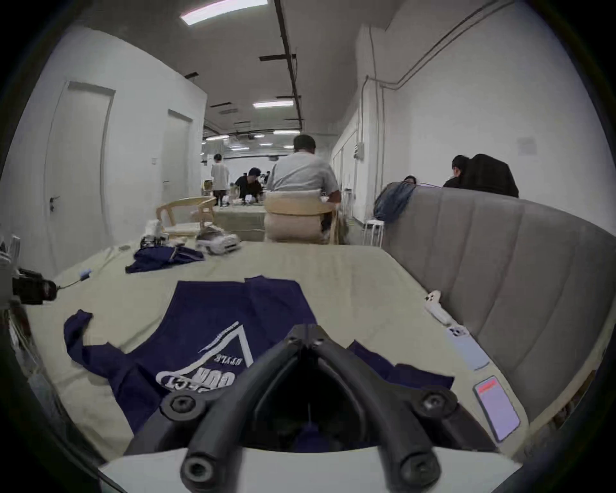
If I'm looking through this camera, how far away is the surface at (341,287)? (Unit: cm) 61.4 centimetres
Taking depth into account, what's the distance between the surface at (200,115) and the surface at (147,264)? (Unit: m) 3.978 metres
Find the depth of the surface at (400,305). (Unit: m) 0.508 metres
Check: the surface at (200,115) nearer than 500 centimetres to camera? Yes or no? Yes
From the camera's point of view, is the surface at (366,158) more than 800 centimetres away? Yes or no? No
